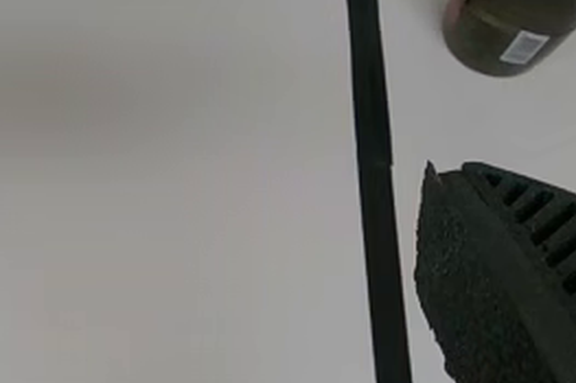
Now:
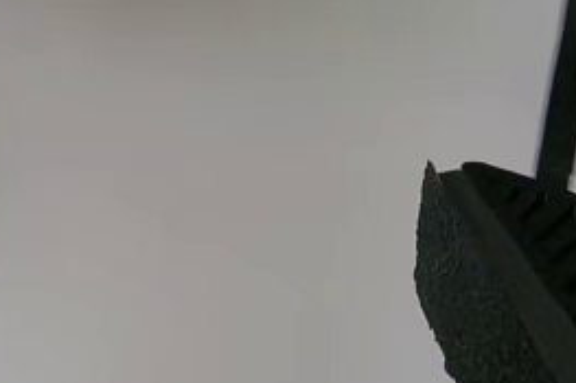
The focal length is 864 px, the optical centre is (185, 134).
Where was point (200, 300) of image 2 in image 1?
[89, 359]
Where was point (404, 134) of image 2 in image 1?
[237, 167]
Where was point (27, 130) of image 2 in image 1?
out of view
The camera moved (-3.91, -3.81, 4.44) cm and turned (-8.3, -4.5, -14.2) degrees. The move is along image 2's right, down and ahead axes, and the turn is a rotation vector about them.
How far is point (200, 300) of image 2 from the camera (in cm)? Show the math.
Same point in image 1: (89, 359)
Lens distortion: small
With the camera's turn undone = (89, 359) rotated by (8.3, 4.5, 14.2) degrees = (123, 208)
Disparity in y = 208 - 300 = -92 px
Pixels from centre = 208 - 134 = 74 px
Depth = (focal length * move down - pixels from centre * move ahead) / disparity = (864 * (-3.81) - 74 * 4.44) / (-92) = (-3291.84 - 328.56) / (-92) = -3620.4 / (-92) = 39.4 cm
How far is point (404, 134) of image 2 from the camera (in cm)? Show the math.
Same point in image 1: (237, 167)
Lens distortion: small
With the camera's turn undone = (237, 167) rotated by (8.3, 4.5, 14.2) degrees = (311, 63)
Disparity in x = 311 - 404 = -93 px
Pixels from centre = 311 - 185 = 126 px
Depth = (focal length * move right - pixels from centre * move ahead) / disparity = (864 * (-3.91) - 126 * 4.44) / (-93) = (-3378.24 - 559.44) / (-93) = -3937.68 / (-93) = 42.3 cm
